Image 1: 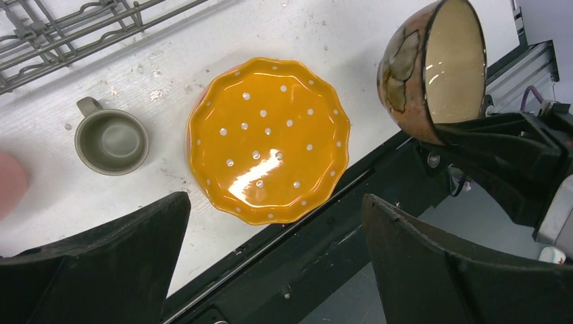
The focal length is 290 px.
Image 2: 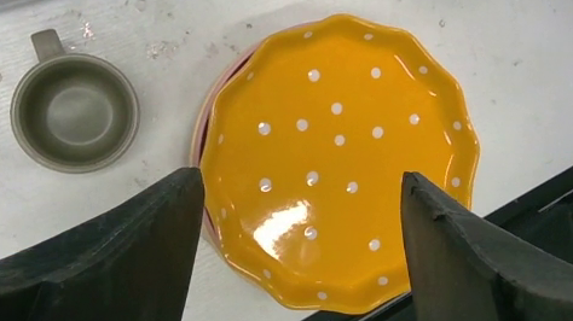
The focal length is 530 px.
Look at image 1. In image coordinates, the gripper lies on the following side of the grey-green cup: right.
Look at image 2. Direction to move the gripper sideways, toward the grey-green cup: left.
